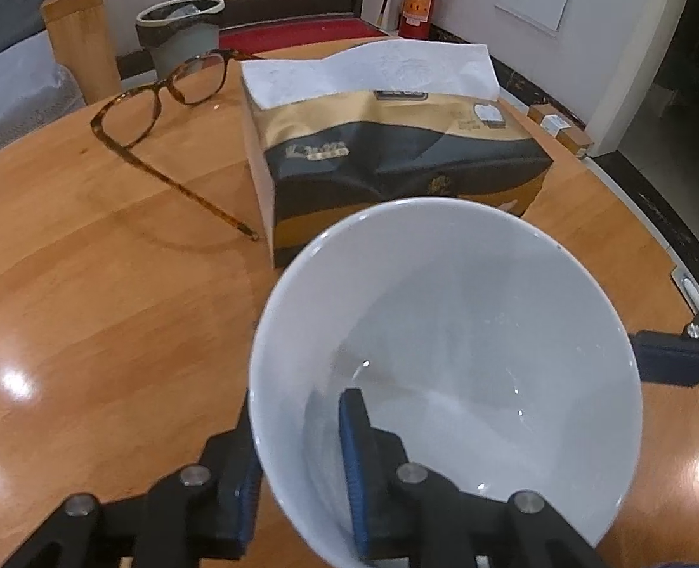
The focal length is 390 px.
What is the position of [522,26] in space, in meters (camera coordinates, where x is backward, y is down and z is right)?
(-1.188, -1.025, 0.723)

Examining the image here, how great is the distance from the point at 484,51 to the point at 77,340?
0.931 ft

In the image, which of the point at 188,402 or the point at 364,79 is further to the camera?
the point at 364,79

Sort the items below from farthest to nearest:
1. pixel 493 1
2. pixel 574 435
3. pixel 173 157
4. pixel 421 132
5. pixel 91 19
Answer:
pixel 493 1, pixel 91 19, pixel 173 157, pixel 421 132, pixel 574 435

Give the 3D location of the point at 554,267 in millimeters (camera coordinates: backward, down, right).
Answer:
(-125, -6, 73)

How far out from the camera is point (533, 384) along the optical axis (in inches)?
5.36

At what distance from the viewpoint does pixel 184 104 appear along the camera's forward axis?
0.895 feet

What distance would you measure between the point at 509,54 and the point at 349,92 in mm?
1598

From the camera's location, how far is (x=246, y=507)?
0.07 m

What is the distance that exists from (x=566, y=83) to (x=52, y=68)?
5.285ft

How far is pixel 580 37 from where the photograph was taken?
1.01 meters

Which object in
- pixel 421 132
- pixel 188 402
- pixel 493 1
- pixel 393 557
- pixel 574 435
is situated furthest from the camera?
pixel 493 1

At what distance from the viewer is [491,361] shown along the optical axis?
14.4 centimetres

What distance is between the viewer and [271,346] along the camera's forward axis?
0.304 ft

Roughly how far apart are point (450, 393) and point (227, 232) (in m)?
0.14

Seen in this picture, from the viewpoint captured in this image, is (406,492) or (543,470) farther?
(543,470)

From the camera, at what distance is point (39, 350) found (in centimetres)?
15.0

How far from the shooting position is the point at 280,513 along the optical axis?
0.436 feet

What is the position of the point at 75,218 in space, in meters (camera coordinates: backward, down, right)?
(-0.201, -0.044, -0.173)

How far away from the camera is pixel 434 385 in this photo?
0.15 m

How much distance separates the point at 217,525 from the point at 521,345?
0.399 feet

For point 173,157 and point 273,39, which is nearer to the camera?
point 173,157
